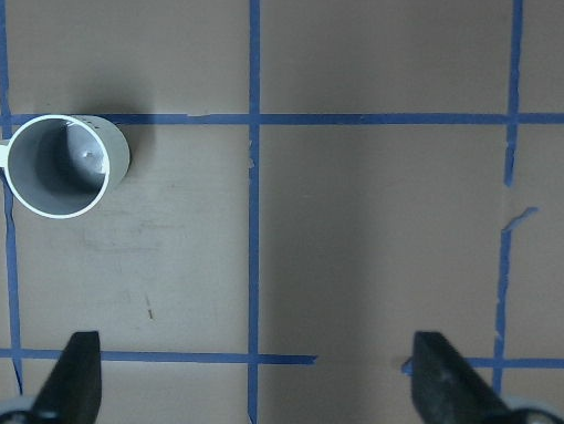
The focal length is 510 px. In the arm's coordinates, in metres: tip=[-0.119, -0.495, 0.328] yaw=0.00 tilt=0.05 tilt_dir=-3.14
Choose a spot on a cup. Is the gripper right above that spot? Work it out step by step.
Cup: pixel (61, 161)
Spot straight below the gripper: (242, 182)
Error right in the picture ≈ -0.175 m
Error up in the picture ≈ 0.023 m
Picture right, in the arm's axes = (cos(yaw), sin(yaw)) = (cos(0.00), sin(0.00)) = (1.000, 0.000)
Picture up, in the arm's axes = (-sin(yaw), cos(yaw)) = (0.000, 1.000)
Move = error right · picture right + error up · picture up = -0.175 · (1.000, 0.000) + 0.023 · (0.000, 1.000) = (-0.175, 0.023) m
Target = tip + move = (-0.119, -0.495) + (-0.175, 0.023) = (-0.294, -0.472) m
Length of the move = √((-0.175)² + 0.023²) = 0.177 m
Lined up (within 0.02 m)? 0.177 ≥ 0.02, so no
